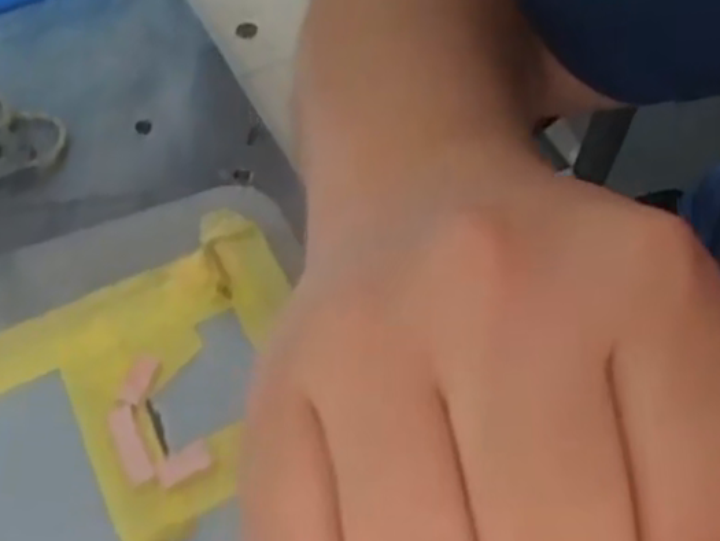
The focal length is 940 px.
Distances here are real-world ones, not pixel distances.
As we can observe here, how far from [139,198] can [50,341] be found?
7.2cm

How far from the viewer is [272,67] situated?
47.7 cm

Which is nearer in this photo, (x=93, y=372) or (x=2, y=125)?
(x=93, y=372)

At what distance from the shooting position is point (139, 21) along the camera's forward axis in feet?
1.532

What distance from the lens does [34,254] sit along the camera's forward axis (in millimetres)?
392

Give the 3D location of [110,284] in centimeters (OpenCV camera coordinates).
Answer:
(-10.3, 0.5, 38.7)

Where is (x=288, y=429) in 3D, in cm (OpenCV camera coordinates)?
(-1.2, 2.6, 15.9)

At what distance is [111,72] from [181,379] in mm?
168

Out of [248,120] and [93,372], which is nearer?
[93,372]

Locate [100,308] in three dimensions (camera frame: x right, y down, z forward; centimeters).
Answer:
(-10.6, 1.5, 38.4)

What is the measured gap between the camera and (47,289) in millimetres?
385

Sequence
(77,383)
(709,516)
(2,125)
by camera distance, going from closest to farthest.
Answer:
(709,516)
(77,383)
(2,125)

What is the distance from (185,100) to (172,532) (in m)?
0.200

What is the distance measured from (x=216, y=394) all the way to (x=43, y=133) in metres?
0.153

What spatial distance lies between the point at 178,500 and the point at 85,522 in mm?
33

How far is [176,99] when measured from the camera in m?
0.441

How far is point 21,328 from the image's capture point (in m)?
0.378

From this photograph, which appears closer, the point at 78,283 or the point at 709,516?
the point at 709,516

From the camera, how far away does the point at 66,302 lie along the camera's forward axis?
0.383 m

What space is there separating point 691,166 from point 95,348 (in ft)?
1.268

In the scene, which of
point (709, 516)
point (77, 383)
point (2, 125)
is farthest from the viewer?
point (2, 125)

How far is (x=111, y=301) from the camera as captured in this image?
38.5cm

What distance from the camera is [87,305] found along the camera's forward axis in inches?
15.11
